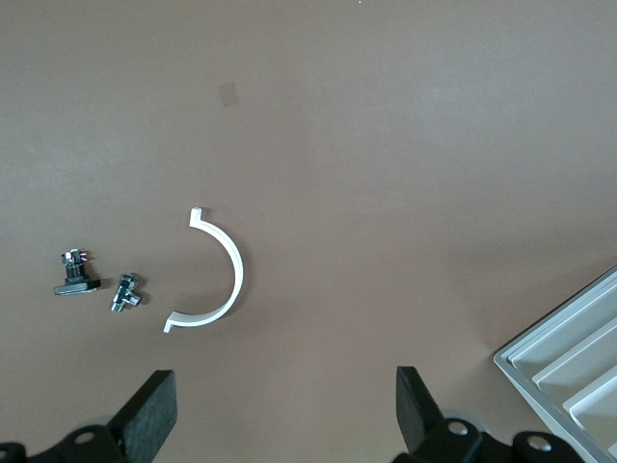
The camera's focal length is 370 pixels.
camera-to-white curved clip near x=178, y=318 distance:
0.565 m
